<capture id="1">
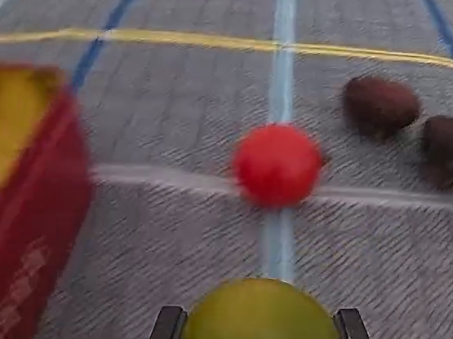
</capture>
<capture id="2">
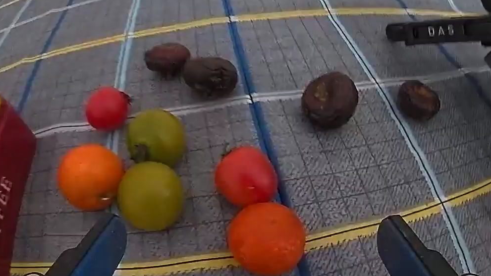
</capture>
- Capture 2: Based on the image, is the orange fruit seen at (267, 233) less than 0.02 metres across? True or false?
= False
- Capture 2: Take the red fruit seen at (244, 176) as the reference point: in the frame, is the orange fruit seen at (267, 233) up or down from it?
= down
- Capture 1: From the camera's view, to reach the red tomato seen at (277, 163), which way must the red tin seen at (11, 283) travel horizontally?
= right
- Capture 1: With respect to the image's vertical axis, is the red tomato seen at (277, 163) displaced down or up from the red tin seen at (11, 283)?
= up
